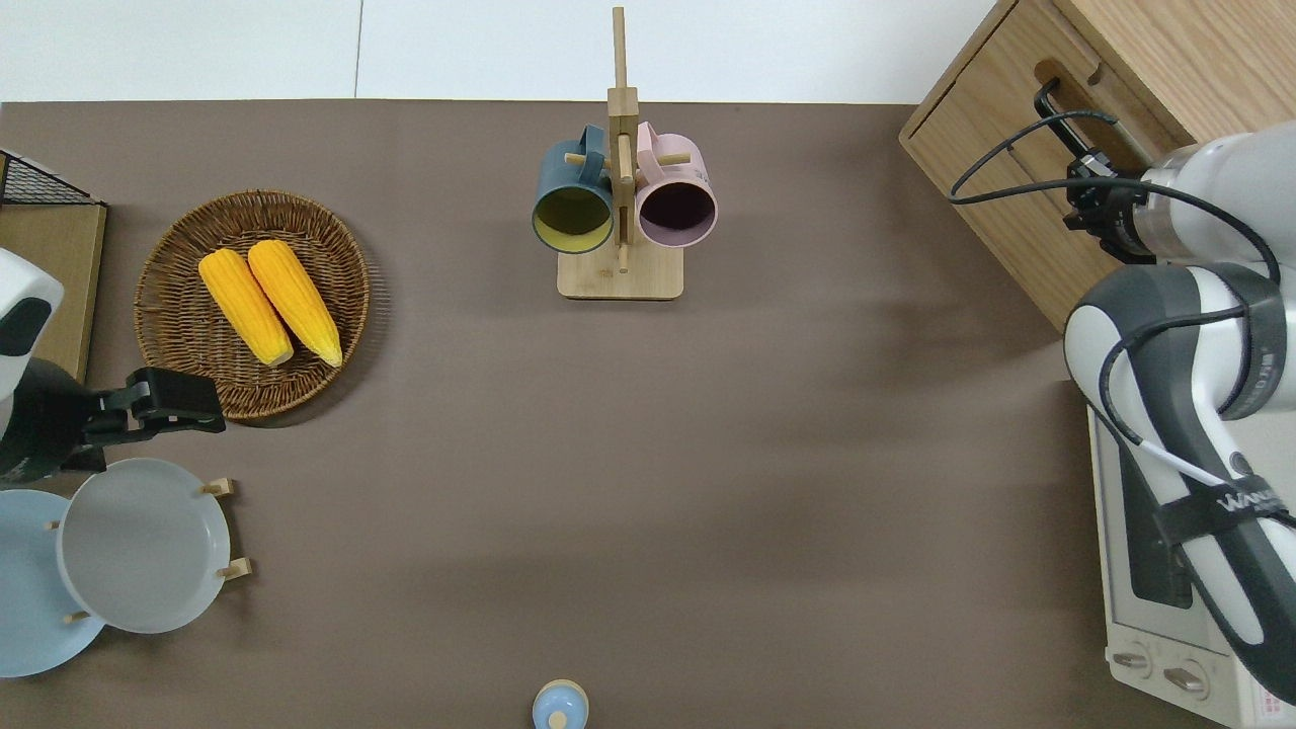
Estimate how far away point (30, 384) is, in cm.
37.5
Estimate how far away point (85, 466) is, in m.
0.499
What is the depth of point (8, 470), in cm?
37.1
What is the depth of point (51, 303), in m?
0.354
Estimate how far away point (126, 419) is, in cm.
43.3
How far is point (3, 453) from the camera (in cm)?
36.1
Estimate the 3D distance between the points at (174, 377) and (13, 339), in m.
0.103
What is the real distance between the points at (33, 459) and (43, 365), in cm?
5.4
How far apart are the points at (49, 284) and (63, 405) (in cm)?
8.0
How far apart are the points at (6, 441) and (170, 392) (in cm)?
8.6
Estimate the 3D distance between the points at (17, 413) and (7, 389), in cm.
2.5
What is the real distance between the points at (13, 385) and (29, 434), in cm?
3.7
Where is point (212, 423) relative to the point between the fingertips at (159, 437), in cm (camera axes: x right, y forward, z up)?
4.7, -1.3, 1.2
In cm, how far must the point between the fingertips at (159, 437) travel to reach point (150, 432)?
7.9
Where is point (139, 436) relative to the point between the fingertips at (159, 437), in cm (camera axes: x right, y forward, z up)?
3.7, -7.2, 0.8
